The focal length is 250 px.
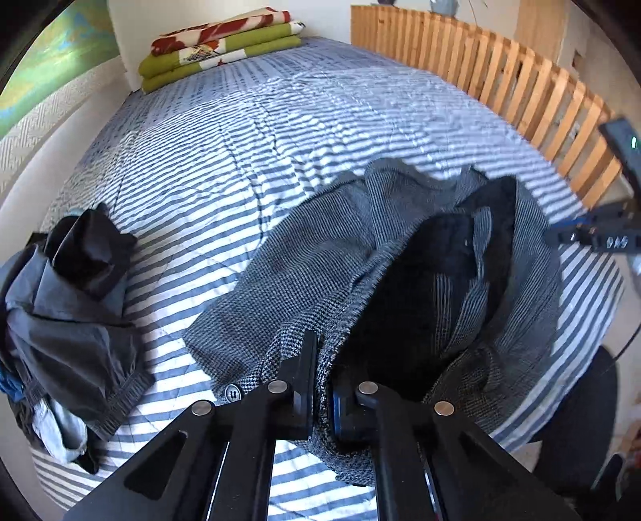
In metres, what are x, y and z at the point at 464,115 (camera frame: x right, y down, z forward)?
(0.319, -0.352, 0.401)

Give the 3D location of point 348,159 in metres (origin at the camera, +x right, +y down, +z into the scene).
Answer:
(0.037, -0.156, 0.313)

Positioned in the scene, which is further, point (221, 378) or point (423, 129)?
point (423, 129)

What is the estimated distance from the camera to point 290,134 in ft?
1.153

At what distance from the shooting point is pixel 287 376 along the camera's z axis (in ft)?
0.298

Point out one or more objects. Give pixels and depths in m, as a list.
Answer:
- grey pants [304, 261]: 0.210 m

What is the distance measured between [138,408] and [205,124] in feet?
1.696

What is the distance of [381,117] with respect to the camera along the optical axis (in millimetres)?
371

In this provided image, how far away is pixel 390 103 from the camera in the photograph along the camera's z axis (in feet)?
1.343

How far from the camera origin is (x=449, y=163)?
305 mm

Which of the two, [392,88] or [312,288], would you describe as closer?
[312,288]

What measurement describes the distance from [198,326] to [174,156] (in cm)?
35.4

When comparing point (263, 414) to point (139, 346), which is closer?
point (263, 414)

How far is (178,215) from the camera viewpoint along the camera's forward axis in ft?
0.948

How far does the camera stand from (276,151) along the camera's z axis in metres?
0.332

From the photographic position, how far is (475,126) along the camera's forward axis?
375 millimetres

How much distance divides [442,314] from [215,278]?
0.708 ft

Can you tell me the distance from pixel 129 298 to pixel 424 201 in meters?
0.361
